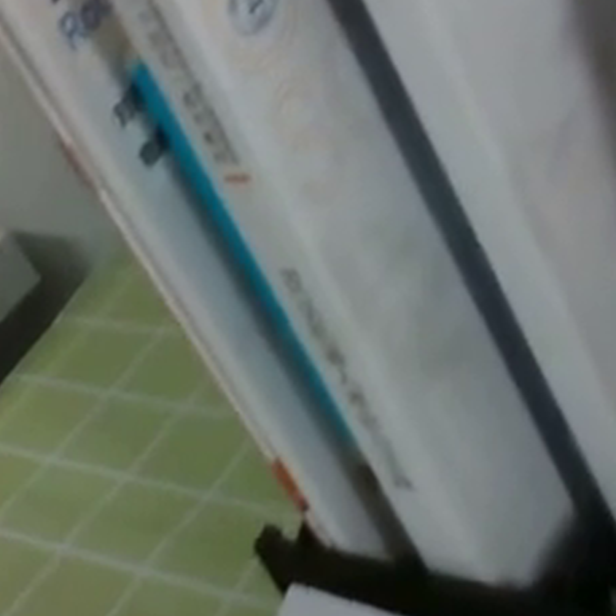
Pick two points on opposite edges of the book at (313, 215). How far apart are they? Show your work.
Actual size ≈ 3.9 cm
Opposite edges: (247, 249), (411, 167)
Size in pixels = √((411 - 247)² + (249 - 167)²) = 183 px
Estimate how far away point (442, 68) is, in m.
0.29
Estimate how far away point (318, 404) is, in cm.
37.2
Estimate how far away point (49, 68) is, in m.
0.32
